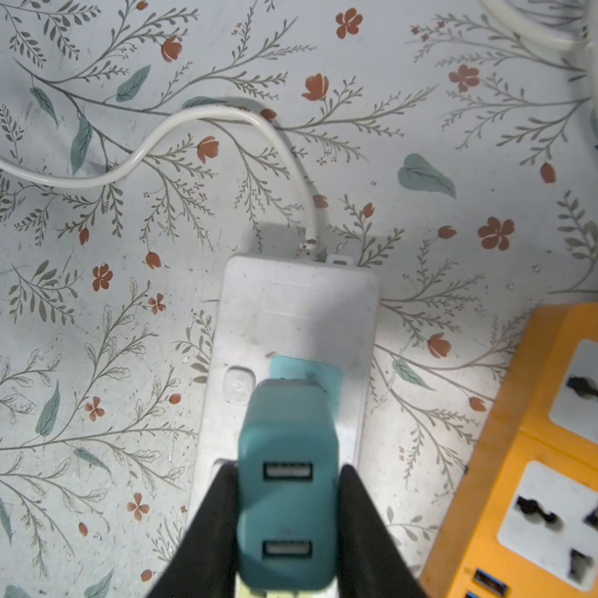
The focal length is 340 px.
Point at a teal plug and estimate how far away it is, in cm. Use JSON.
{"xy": [288, 472], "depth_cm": 8.4}
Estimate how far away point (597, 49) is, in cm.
15.2
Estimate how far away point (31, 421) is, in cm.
22.6
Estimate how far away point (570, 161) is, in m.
0.166
